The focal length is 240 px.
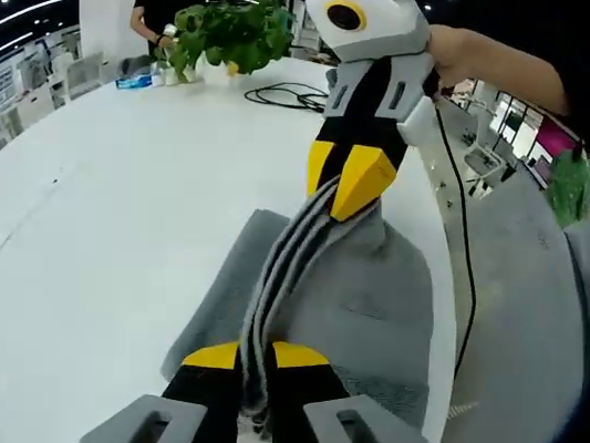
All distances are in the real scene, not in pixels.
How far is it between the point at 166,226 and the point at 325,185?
0.168 meters

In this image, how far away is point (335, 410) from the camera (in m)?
0.051

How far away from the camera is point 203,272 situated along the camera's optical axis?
0.627 feet

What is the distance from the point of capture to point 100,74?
1.494 m

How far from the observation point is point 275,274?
11.8 cm

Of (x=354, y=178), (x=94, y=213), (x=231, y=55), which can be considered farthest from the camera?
(x=231, y=55)

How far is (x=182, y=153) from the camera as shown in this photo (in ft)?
1.026

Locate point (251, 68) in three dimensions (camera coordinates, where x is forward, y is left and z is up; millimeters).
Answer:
(504, 97, 396)

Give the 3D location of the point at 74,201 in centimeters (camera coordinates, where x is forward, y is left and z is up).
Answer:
(20.8, 28.8, 3.4)

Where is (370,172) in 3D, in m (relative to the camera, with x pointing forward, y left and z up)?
(0.129, -0.044, 0.029)

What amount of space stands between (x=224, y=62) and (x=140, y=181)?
453 millimetres

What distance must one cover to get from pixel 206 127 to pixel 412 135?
36.5cm

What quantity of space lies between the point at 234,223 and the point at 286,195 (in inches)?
3.08

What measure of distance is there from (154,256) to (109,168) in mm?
197

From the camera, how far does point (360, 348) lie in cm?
12.5

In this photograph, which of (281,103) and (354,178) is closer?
(354,178)

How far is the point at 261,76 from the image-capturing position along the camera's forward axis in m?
0.747

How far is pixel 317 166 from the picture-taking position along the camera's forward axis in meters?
0.157

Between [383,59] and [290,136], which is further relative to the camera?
[290,136]

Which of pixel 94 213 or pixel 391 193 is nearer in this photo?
pixel 94 213

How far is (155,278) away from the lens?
0.175m

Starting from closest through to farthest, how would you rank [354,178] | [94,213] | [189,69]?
[354,178] → [94,213] → [189,69]

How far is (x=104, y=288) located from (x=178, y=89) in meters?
0.625
